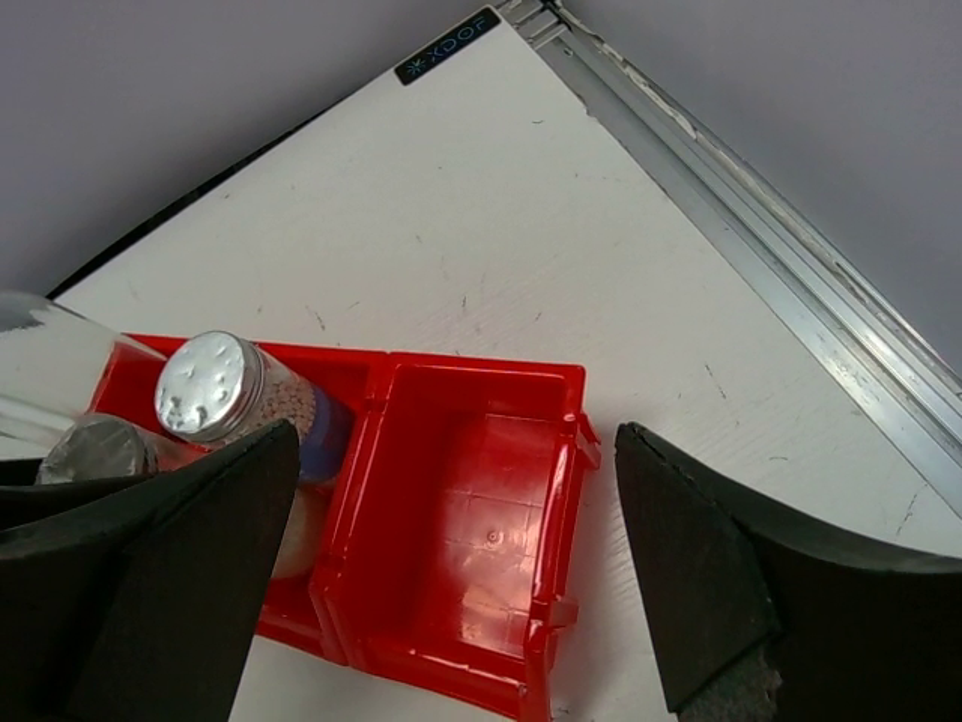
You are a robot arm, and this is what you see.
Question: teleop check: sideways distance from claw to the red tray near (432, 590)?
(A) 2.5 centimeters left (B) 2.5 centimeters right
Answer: (A)

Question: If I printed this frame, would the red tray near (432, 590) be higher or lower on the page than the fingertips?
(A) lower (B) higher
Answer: (A)

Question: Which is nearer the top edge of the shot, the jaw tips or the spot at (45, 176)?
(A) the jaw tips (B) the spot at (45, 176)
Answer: (B)

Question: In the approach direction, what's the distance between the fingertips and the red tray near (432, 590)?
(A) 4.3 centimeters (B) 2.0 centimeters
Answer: (A)

